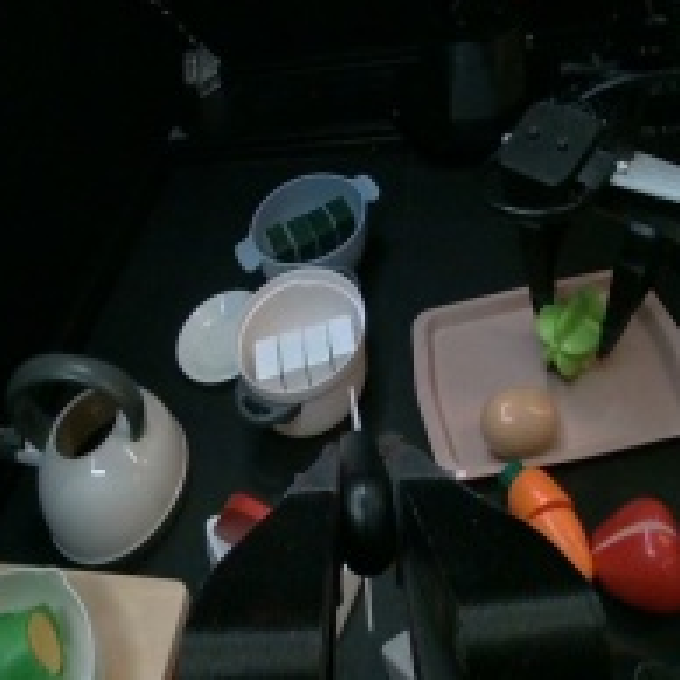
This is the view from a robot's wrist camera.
Query: Distance from camera to the spot at 559,387: does it exceed 40 inches? (yes/no)
Result: No
Query: Would you say the carrot is behind the spot at 75,306, depth-wise, from the camera's view? (yes/no)
Don't guess: give n/a if it isn't shown.
Result: No
